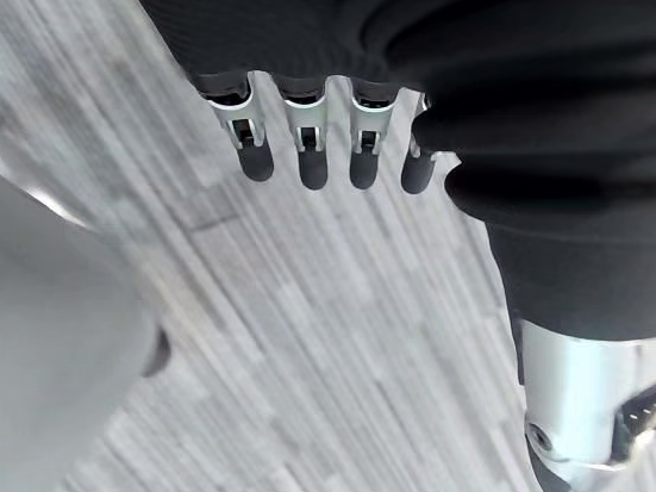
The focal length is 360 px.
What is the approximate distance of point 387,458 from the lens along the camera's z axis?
0.63m

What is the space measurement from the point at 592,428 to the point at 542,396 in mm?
19

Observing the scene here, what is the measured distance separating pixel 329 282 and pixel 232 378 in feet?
0.66

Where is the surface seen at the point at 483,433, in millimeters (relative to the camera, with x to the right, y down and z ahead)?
(304, 364, 678)

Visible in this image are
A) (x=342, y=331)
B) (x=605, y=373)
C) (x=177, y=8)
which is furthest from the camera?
(x=342, y=331)

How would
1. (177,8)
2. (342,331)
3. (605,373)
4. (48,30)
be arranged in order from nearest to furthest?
(177,8) → (605,373) → (48,30) → (342,331)

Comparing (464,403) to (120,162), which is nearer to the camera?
(120,162)

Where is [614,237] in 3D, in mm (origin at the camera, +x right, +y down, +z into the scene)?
(50, -1, 60)

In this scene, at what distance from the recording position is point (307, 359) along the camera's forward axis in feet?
1.85

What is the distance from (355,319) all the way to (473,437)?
36.0cm

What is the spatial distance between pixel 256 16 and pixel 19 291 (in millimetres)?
219

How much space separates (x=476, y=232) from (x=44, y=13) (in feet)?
2.13

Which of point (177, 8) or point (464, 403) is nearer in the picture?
point (177, 8)

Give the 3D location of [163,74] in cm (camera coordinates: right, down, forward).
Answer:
(-20.2, -21.1, 45.3)

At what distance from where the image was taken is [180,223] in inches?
19.09

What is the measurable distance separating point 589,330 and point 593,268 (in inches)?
1.23

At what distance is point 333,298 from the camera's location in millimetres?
558

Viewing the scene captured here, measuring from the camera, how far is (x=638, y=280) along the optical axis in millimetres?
69

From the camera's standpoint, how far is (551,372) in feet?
0.39

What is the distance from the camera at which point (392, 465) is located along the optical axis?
25.00 inches

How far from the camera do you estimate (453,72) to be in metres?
0.07

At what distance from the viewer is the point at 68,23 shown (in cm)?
42.3

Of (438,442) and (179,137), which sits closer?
(179,137)
